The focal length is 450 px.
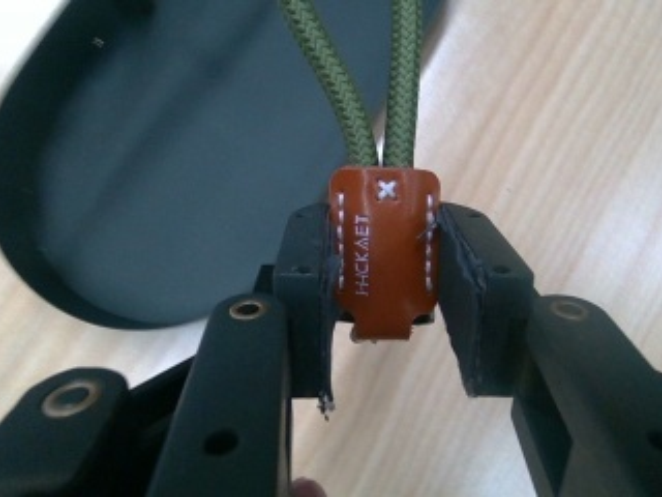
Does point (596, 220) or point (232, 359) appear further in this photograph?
point (596, 220)

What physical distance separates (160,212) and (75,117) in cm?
7.1

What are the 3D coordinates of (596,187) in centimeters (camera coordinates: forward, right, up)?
(23.0, 14.1, 3.2)

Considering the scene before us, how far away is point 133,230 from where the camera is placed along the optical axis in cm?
24.1

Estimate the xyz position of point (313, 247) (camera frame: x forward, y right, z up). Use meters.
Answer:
(0.090, -0.003, 0.000)

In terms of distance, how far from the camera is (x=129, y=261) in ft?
0.785

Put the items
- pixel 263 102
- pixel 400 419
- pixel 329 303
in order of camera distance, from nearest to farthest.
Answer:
pixel 329 303 < pixel 400 419 < pixel 263 102

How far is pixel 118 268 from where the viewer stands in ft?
0.785

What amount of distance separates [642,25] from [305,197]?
209 mm

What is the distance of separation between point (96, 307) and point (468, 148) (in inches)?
8.32

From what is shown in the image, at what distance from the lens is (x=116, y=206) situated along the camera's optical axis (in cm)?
24.3

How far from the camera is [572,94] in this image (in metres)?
0.235

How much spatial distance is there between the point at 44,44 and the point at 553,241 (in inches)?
10.75

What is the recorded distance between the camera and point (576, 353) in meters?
0.065

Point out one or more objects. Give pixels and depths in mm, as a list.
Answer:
- dark oval tray [104,208]: 243 mm

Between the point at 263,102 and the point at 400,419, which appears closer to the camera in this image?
the point at 400,419

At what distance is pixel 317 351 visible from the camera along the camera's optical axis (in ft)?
0.273

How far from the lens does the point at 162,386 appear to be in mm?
73
